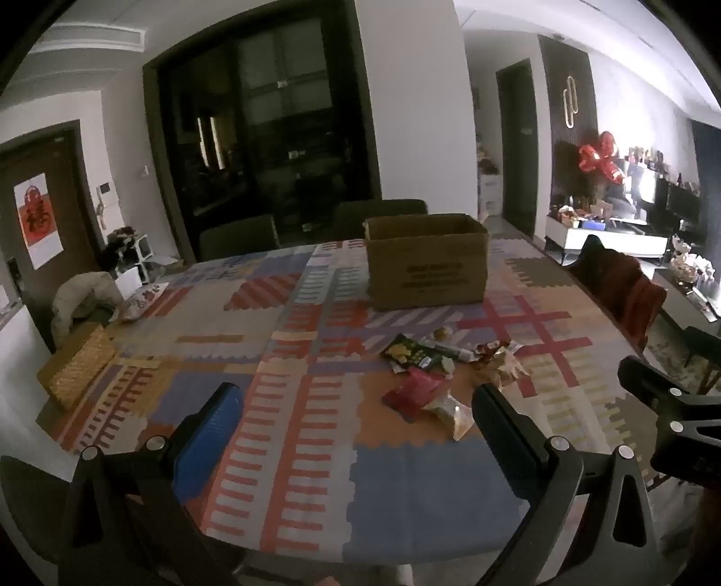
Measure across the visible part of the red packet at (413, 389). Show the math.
Physical size ≈ 6.6 cm
Opposite edges: (396, 410), (427, 373)
Apparent size = √((427 − 396)² + (410 − 373)²) = 48 px
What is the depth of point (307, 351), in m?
0.481
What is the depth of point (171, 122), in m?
1.359
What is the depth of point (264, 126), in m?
1.420
